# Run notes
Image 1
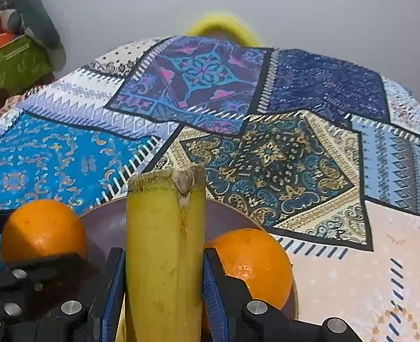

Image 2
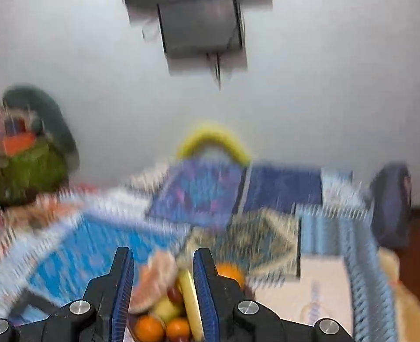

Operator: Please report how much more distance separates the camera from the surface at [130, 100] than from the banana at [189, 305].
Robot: 1.134 m.
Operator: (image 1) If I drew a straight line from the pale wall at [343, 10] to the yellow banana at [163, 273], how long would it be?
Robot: 1.236 m.
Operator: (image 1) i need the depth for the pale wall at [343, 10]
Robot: 0.898 m.
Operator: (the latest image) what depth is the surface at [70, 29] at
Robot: 1.324 m.
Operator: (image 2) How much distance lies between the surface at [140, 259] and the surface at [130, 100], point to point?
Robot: 1.179 m.
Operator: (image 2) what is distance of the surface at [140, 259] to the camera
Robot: 0.496 m.
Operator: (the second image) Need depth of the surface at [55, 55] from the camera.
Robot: 1.398 m.
